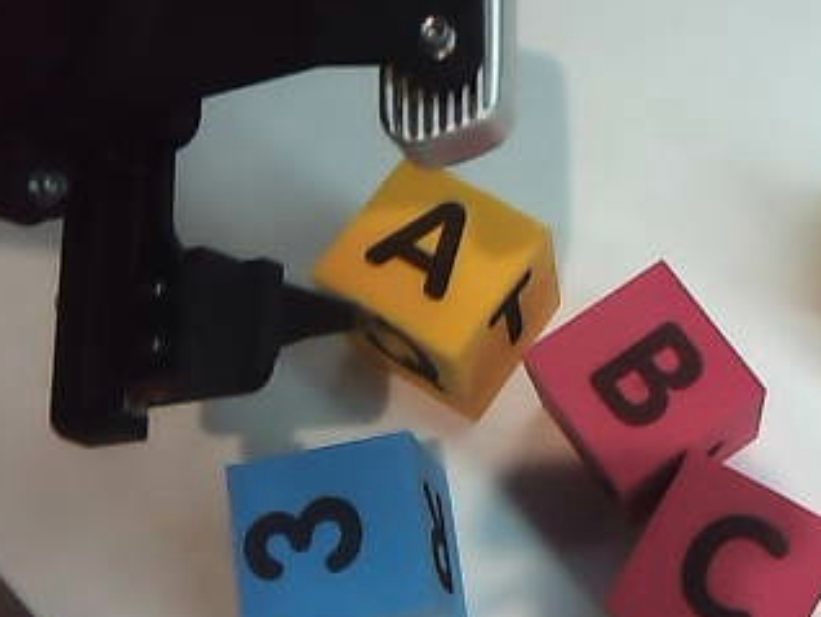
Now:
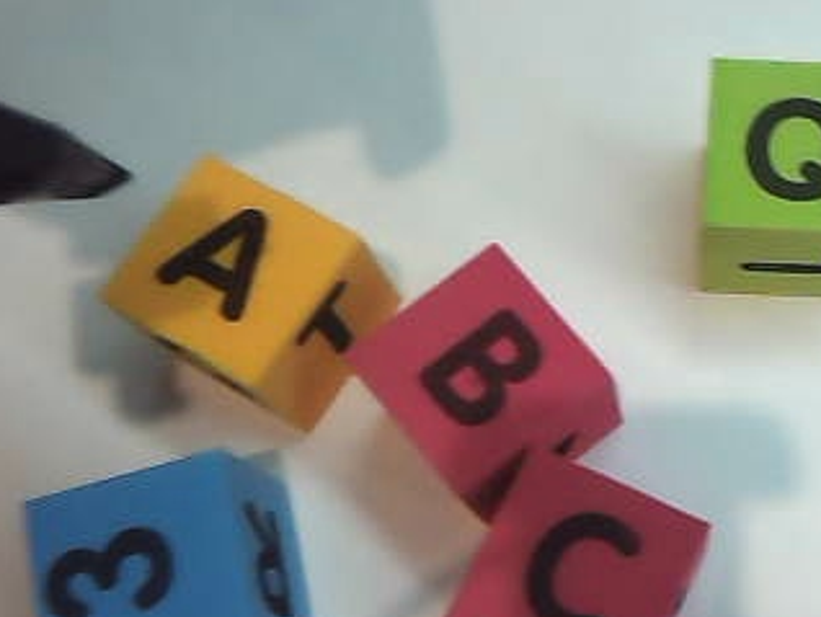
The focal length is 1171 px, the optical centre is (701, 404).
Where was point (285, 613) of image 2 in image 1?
[449, 588]
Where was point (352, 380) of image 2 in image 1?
[518, 376]
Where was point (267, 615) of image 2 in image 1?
[438, 588]
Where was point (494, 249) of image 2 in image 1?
[662, 265]
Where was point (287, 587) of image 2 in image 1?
[450, 565]
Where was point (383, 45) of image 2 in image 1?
[555, 73]
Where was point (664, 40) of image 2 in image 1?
[816, 82]
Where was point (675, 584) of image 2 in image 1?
[818, 586]
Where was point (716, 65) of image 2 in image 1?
out of view
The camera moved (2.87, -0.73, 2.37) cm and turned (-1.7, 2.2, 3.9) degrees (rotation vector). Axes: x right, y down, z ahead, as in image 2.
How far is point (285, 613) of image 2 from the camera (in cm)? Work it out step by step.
In image 1: (449, 588)
Lens distortion: small
Without the rotation = (449, 588) rotated by (1.7, -2.2, -3.9) degrees = (415, 572)
Parallax in x = 415 - 285 = 130 px
Pixels from centre = 415 - 701 = -286 px
Depth = (focal length * move right - pixels from centre * move ahead) / parallax = (1171 * 2.87 - (-286) * 2.37) / 130 = (3360.77 - (-677.82)) / 130 = 4038.59 / 130 = 31.1 cm
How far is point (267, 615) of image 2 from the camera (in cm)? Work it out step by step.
In image 1: (438, 588)
Lens distortion: small
Without the rotation = (438, 588) rotated by (1.7, -2.2, -3.9) degrees = (404, 573)
Parallax in x = 404 - 267 = 137 px
Pixels from centre = 404 - 701 = -297 px
Depth = (focal length * move right - pixels from centre * move ahead) / parallax = (1171 * 2.87 - (-297) * 2.37) / 137 = (3360.77 - (-703.89)) / 137 = 4064.66 / 137 = 29.7 cm
